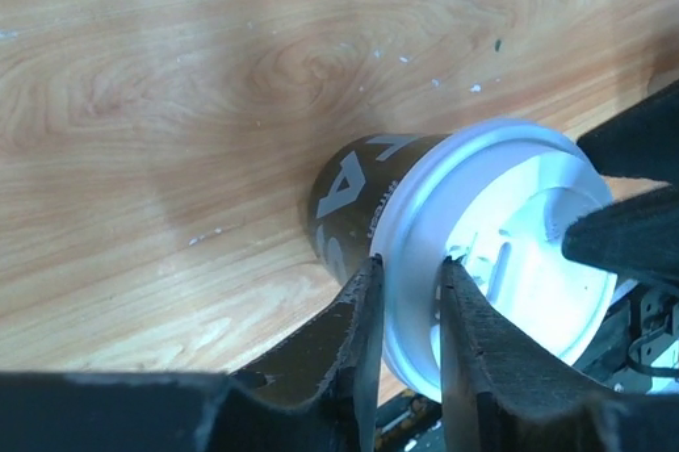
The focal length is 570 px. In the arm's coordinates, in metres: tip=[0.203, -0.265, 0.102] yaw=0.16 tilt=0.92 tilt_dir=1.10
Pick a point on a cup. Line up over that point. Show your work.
Cup: at (356, 193)
Spot straight below the gripper: (411, 271)
Error right in the picture: about 0.019 m (measured parallel to the ground, though from here the point appears left of the landing spot)
Error up in the picture: about 0.010 m
Picture right, in the arm's axes = (cos(yaw), sin(yaw)) = (cos(0.16), sin(0.16)) = (0.987, 0.159)
Picture up, in the arm's axes = (-sin(yaw), cos(yaw)) = (-0.159, 0.987)
Move = error right * picture right + error up * picture up = 0.019 * (0.987, 0.159) + 0.010 * (-0.159, 0.987) = (0.017, 0.013) m
New position = tip + move = (0.203, -0.265) + (0.017, 0.013) = (0.220, -0.252) m
Distance to move = sqrt(0.017^2 + 0.013^2) = 0.021 m
Lined up before moving (within 0.02 m)? 0.021 >= 0.02, so no
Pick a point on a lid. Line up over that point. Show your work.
Lid: at (507, 226)
Spot straight below the gripper: (411, 271)
Error right in the picture: about 0.025 m
Error up in the picture: about 0.010 m
Picture right, in the arm's axes = (cos(yaw), sin(yaw)) = (cos(0.16), sin(0.16)) = (0.987, 0.159)
Picture up, in the arm's axes = (-sin(yaw), cos(yaw)) = (-0.159, 0.987)
Move = error right * picture right + error up * picture up = 0.025 * (0.987, 0.159) + 0.010 * (-0.159, 0.987) = (0.023, 0.014) m
New position = tip + move = (0.203, -0.265) + (0.023, 0.014) = (0.226, -0.251) m
Distance to move = sqrt(0.023^2 + 0.014^2) = 0.027 m
Lined up before moving (within 0.02 m)? 0.027 >= 0.02, so no
